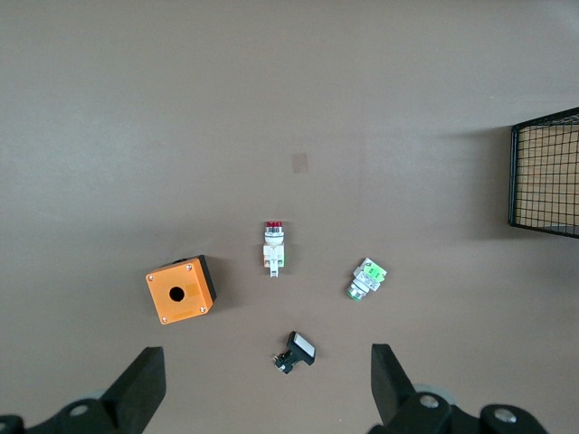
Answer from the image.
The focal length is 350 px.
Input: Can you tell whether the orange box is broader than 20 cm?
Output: No
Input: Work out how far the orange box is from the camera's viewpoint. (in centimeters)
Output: 49.8 cm
